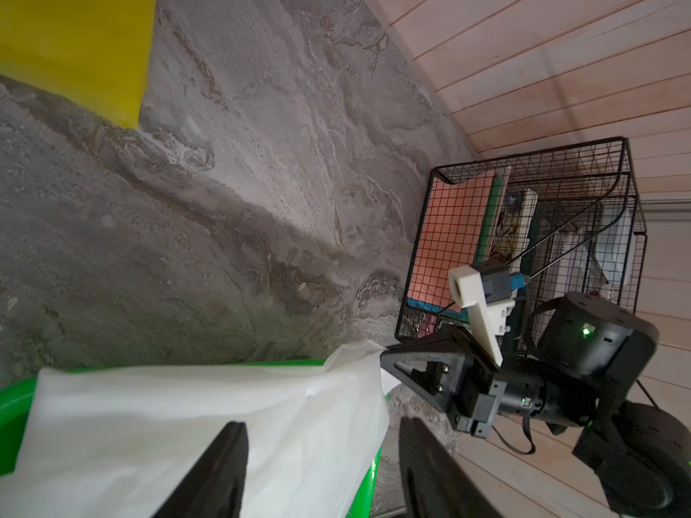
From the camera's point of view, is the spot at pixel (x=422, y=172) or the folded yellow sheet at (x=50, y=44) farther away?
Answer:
The more distant is the spot at pixel (x=422, y=172).
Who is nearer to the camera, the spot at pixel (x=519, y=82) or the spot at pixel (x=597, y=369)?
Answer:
The spot at pixel (x=597, y=369), I think.
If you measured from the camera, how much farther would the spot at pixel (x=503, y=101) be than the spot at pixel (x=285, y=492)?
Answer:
About 32.5 centimetres.
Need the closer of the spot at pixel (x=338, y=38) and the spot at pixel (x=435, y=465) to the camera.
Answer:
Should be the spot at pixel (x=435, y=465).
